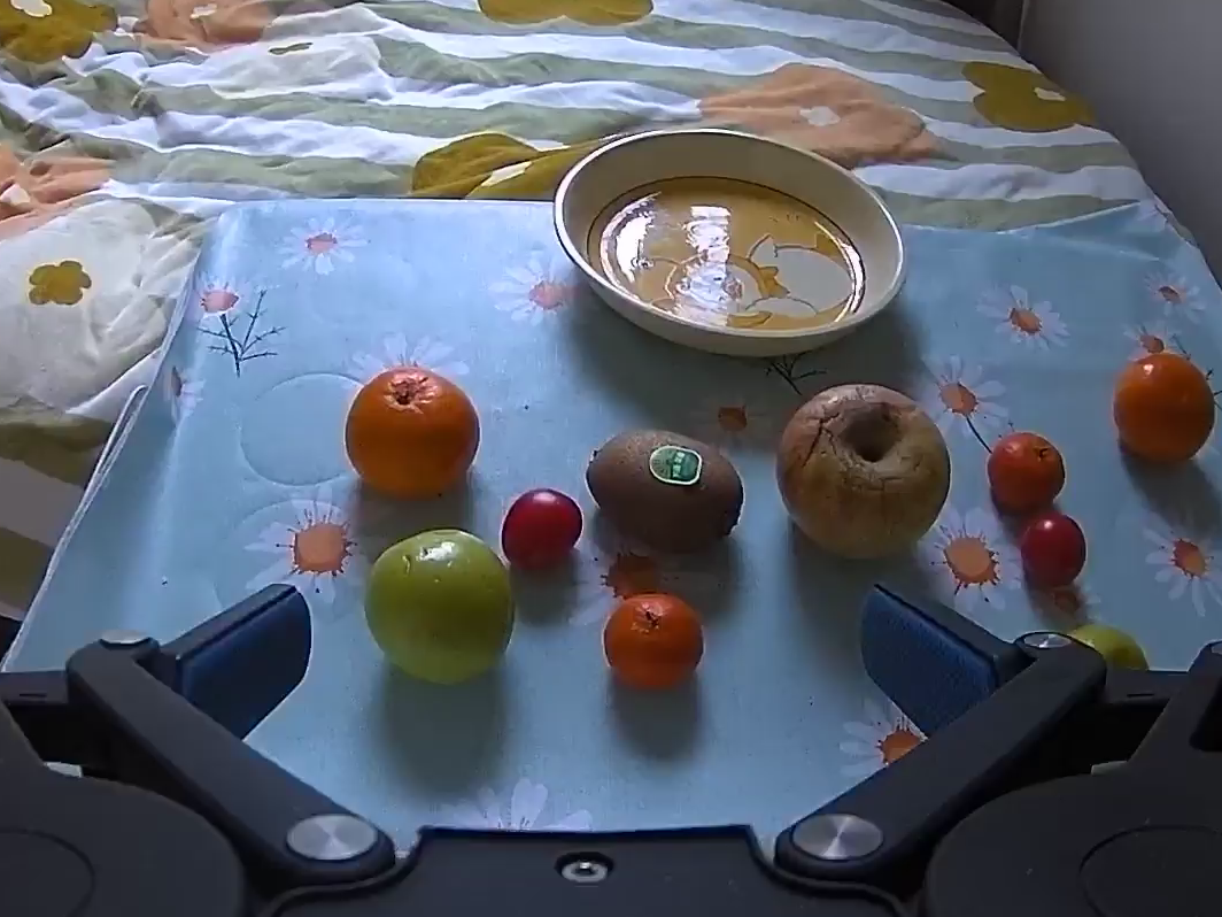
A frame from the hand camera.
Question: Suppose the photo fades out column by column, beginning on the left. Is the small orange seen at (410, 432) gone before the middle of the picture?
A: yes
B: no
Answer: A

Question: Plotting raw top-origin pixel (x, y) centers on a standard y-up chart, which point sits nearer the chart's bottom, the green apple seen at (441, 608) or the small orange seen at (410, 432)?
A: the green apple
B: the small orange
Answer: B

